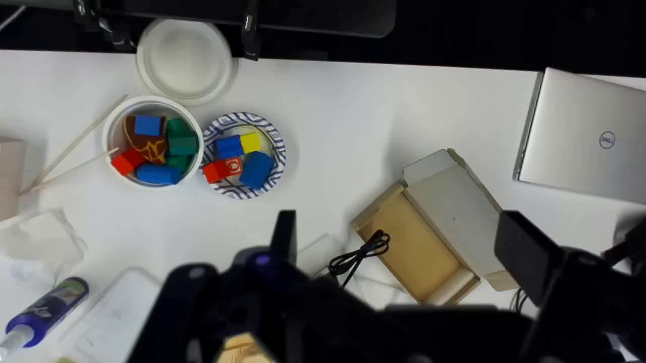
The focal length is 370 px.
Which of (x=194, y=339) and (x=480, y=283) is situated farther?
(x=480, y=283)

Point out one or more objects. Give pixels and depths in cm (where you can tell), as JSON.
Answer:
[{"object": "black cord", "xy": [360, 255]}, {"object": "patterned plate", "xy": [277, 146], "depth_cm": 65.5}]

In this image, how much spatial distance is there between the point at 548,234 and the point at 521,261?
2.556 feet

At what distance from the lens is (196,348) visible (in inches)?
3.34

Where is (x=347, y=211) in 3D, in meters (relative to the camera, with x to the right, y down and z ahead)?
(0.044, 0.056, 0.727)

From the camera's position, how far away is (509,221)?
0.483 ft

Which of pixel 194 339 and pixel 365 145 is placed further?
pixel 365 145

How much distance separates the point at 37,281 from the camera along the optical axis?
0.653 metres

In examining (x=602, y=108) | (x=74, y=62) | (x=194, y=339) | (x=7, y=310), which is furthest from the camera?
(x=602, y=108)

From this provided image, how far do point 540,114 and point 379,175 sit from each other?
0.354m

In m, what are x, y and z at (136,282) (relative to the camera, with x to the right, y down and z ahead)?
(-0.347, 0.184, 0.681)

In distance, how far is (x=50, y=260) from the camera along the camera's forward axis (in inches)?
25.27

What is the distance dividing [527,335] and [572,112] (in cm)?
84.3

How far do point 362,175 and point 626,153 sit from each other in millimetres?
577

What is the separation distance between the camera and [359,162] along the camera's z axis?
2.347ft

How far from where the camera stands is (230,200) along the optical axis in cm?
69.0

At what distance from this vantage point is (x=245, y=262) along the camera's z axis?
114mm

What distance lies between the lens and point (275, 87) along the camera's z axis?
0.673 metres
